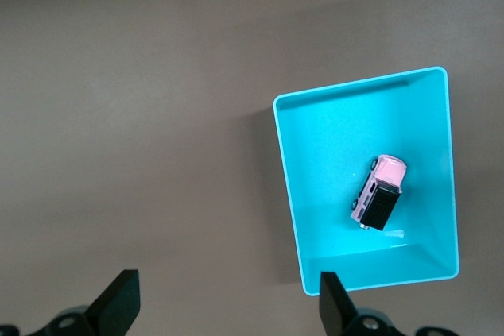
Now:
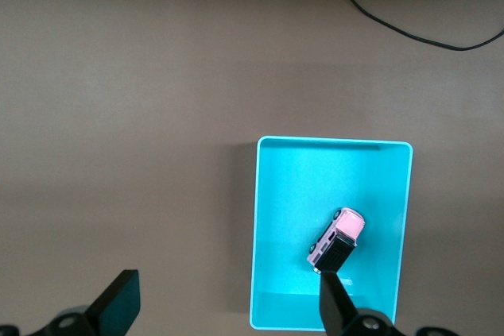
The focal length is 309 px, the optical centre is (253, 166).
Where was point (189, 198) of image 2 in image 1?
[217, 178]
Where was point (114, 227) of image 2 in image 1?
[152, 221]
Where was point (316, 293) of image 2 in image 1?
[368, 250]
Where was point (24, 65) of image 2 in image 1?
[30, 82]
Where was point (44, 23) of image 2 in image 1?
[37, 35]
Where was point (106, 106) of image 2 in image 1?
[116, 104]
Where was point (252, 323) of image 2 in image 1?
[306, 291]
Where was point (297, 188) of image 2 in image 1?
[326, 145]
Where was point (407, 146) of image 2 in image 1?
[440, 71]
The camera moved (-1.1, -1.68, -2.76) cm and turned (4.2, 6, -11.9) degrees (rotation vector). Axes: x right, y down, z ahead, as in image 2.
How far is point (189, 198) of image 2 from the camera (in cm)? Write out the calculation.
Same point in image 1: (217, 178)
Lens distortion: small
Corrected for the turn = (217, 178) rotated by (-4.2, -6, 11.9) degrees = (180, 190)
Shift in x = 180 − 189 = -9 px, too small to triangulate
Depth by eye ≈ 58.7 cm
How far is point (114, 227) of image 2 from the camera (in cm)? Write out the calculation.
Same point in image 1: (152, 221)
Lens distortion: small
Corrected for the turn = (152, 221) rotated by (-4.2, -6, 11.9) degrees = (101, 221)
Shift in x = 101 − 114 = -13 px
Pixels from centre = 101 − 253 = -152 px
Depth = (focal length × move right − pixels from centre × move ahead) / shift = (309 × (-1.1) − (-152) × (-2.76)) / (-13) = (-339.9 − 419.52) / (-13) = -759.42 / (-13) = 58.4 cm
